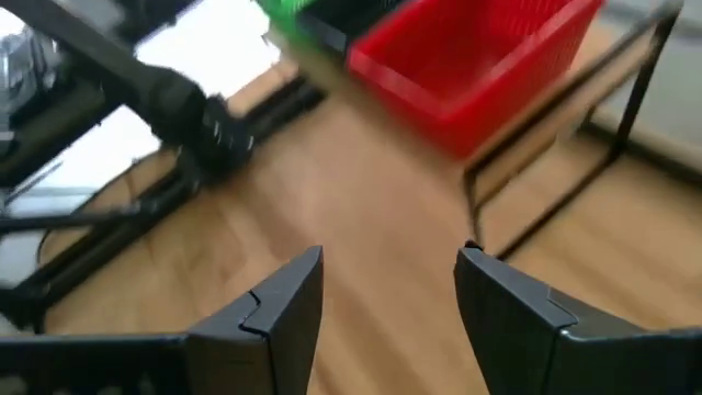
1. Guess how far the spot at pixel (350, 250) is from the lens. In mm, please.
438 mm.
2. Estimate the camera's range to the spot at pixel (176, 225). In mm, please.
562 mm.
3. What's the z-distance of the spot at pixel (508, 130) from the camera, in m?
0.260 m.
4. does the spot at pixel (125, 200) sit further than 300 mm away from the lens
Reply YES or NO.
YES.
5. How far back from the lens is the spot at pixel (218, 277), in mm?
480 mm.
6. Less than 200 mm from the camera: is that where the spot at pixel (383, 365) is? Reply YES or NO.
NO.
